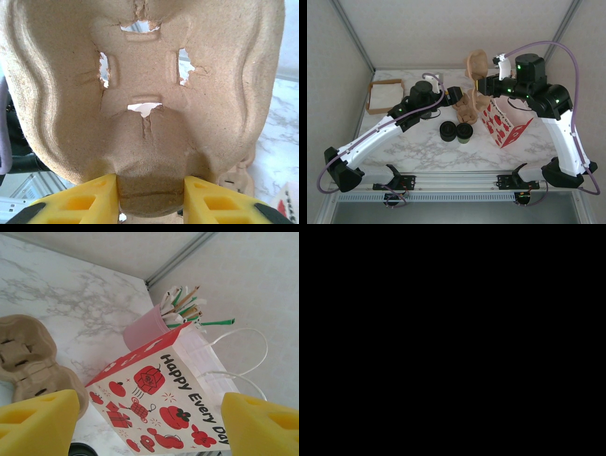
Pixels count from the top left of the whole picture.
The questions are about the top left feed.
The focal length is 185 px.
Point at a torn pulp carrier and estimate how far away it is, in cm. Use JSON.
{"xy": [145, 93], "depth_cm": 10.7}
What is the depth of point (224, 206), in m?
0.071
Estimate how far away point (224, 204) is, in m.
0.071
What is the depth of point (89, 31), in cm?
8.8
